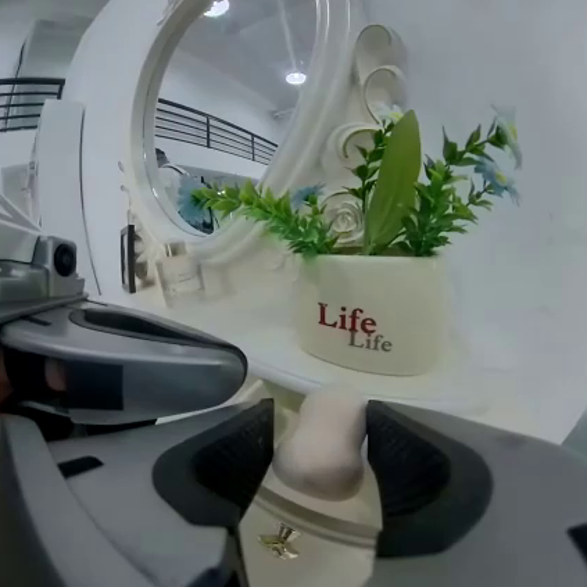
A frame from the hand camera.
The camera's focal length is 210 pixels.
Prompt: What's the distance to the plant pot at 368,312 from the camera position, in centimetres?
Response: I'd say 12.2 cm.

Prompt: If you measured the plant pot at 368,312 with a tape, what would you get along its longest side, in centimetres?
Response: It's about 10.2 cm long.

